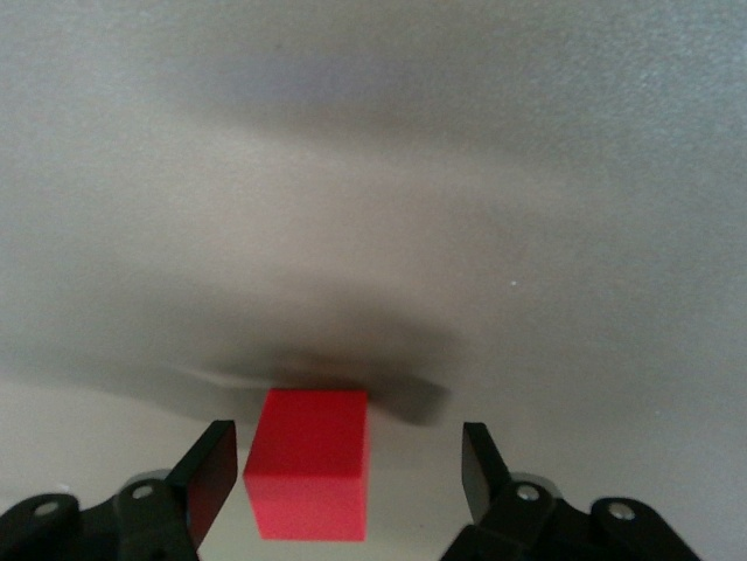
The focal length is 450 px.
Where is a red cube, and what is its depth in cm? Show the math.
Position in the image: (307, 464)
Endpoints: (305, 539), (307, 390)
Apparent span = sqrt((307 - 305)^2 + (539 - 390)^2) = 149 px
True span ≈ 4.6 cm
Distance = focal length * true span / apparent span = 450 * 4.6 / 149 = 13.9 cm
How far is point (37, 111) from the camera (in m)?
0.110
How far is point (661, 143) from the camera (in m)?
0.108
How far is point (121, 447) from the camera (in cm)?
17.1
